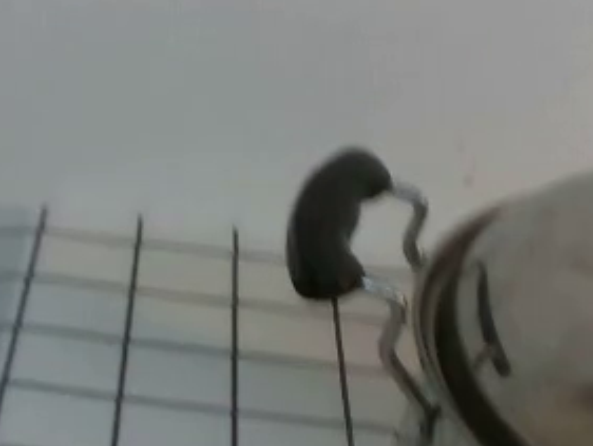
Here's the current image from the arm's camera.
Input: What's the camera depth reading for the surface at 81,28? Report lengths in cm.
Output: approximately 60.6 cm
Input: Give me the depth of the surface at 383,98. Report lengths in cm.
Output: approximately 63.1 cm
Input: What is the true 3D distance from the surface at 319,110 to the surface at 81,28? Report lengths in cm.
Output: approximately 12.2 cm
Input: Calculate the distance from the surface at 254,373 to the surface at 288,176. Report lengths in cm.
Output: approximately 12.0 cm
